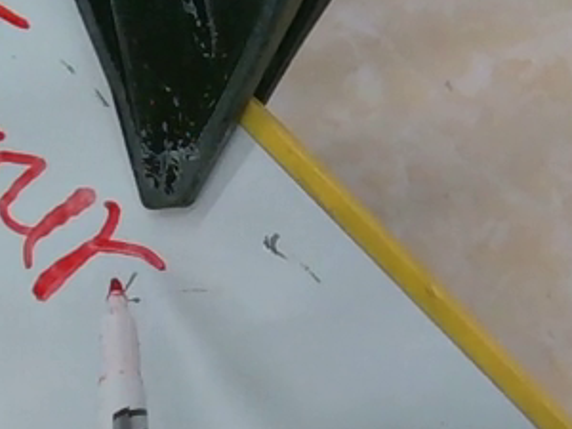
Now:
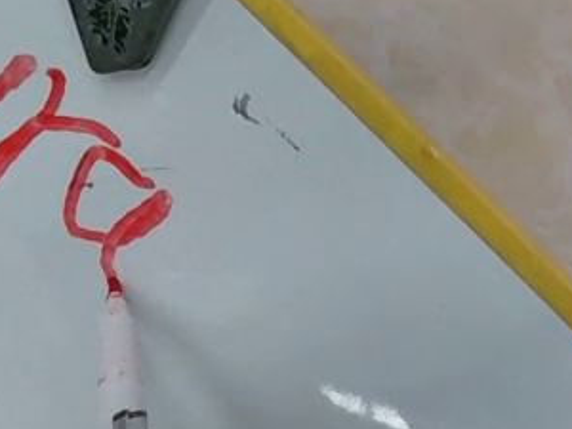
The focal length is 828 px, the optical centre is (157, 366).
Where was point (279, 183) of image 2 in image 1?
[302, 309]
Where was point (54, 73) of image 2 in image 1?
[110, 205]
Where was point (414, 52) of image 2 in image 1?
[431, 171]
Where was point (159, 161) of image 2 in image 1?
[198, 283]
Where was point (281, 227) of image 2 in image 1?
[302, 346]
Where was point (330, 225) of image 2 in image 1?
[346, 347]
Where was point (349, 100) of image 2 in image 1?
[364, 244]
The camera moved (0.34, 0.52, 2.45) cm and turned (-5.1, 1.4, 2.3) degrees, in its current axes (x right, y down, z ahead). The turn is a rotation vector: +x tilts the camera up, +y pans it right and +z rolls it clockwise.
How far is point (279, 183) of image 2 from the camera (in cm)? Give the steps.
Same point in image 1: (302, 309)
Lens distortion: small
Without the rotation = (302, 309) rotated by (5.1, -1.4, -2.3) degrees = (279, 229)
Parallax in y = 229 − 183 = 46 px
Pixels from centre = 229 − 366 = -137 px
Depth = (focal length × move down − pixels from centre × move ahead) ÷ parallax = (828 × 0.52 − (-137) × 2.45) ÷ 46 = (430.56 − (-335.65)) ÷ 46 = 766.21 ÷ 46 = 16.7 cm
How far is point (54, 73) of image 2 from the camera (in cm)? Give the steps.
Same point in image 1: (110, 205)
Lens distortion: small
Without the rotation = (110, 205) rotated by (5.1, -1.4, -2.3) degrees = (80, 129)
Parallax in y = 129 − 73 = 56 px
Pixels from centre = 129 − 366 = -237 px
Depth = (focal length × move down − pixels from centre × move ahead) ÷ parallax = (828 × 0.52 − (-237) × 2.45) ÷ 56 = (430.56 − (-580.65)) ÷ 56 = 1011.21 ÷ 56 = 18.1 cm
